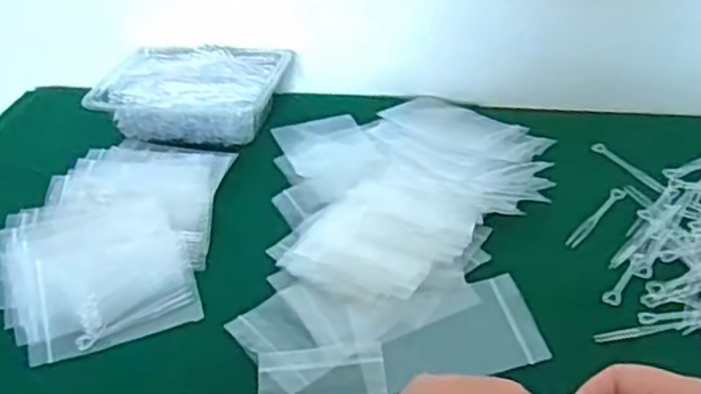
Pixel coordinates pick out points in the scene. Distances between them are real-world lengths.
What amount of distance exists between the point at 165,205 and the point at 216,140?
113 millimetres

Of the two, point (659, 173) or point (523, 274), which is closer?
point (523, 274)

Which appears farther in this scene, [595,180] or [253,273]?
[595,180]

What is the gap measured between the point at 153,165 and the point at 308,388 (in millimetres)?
274

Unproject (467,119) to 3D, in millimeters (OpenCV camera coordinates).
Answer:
(110, -74, 708)

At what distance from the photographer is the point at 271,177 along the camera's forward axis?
2.158ft

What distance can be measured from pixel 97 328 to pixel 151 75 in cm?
28.2

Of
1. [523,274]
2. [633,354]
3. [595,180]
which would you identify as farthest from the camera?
[595,180]

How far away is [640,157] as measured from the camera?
25.62 inches

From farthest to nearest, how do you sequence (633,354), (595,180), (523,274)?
(595,180) > (523,274) > (633,354)

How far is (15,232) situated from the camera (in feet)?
1.874

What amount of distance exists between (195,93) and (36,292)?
24.1cm

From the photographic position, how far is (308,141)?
2.291ft

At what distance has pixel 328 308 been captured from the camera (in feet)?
1.741

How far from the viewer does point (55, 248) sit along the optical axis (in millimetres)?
559

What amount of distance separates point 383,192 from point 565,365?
204mm

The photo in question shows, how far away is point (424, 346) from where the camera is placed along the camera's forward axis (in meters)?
0.504

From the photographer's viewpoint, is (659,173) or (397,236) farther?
(659,173)

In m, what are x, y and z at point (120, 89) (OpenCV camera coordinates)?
(-0.219, -0.102, 0.717)

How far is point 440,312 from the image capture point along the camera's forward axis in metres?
0.531

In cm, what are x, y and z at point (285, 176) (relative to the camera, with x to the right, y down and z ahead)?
(-5.7, -1.8, 66.1)

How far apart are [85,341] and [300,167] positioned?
229mm

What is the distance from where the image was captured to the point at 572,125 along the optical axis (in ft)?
2.312
